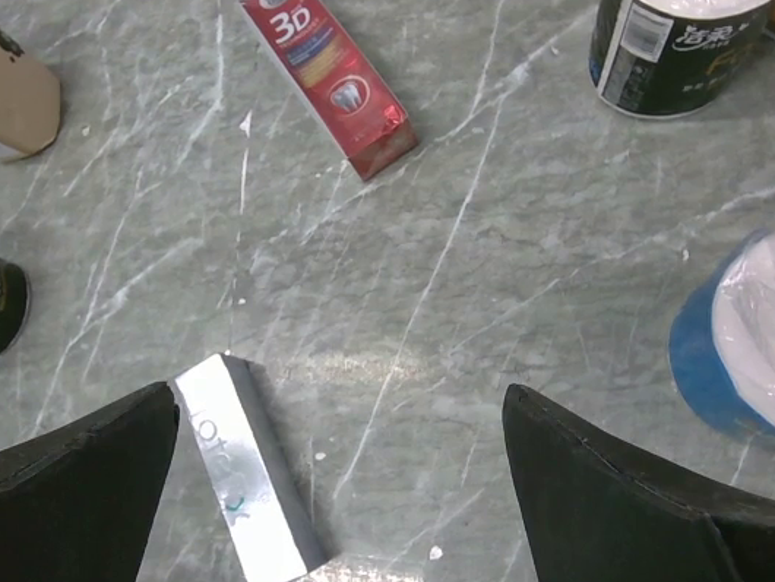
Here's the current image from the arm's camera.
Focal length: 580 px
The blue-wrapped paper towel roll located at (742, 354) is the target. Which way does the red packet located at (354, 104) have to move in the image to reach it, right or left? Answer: right
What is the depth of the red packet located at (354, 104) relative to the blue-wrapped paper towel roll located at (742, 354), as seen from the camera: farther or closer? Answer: farther
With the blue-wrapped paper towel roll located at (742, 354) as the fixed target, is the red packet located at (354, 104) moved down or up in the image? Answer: down
